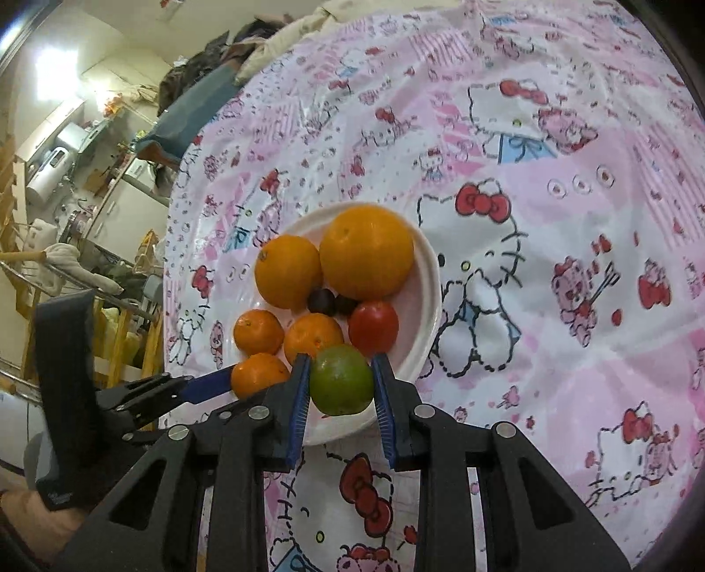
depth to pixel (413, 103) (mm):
251
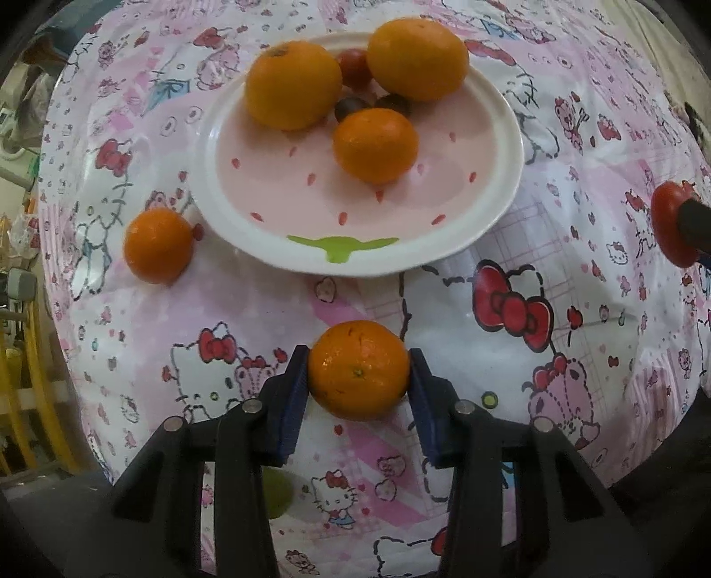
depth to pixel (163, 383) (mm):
123
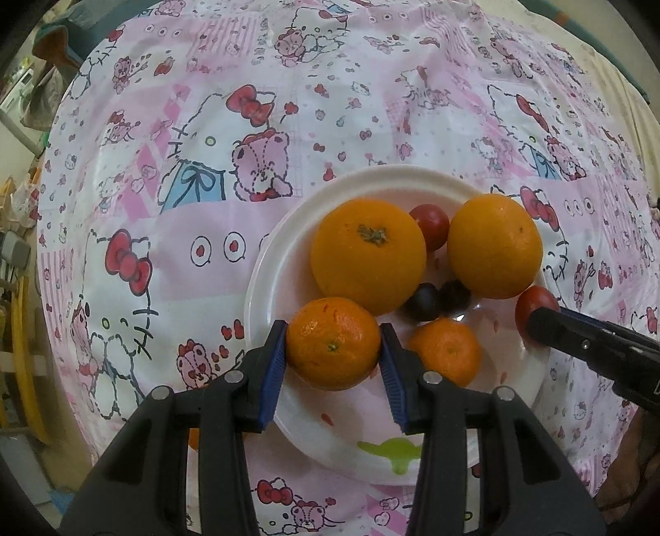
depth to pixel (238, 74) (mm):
198
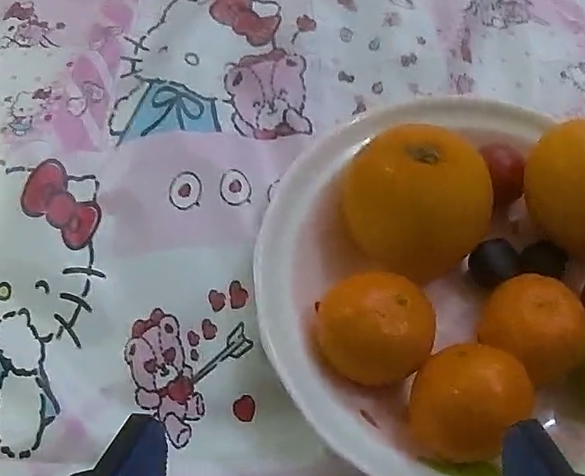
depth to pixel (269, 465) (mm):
175
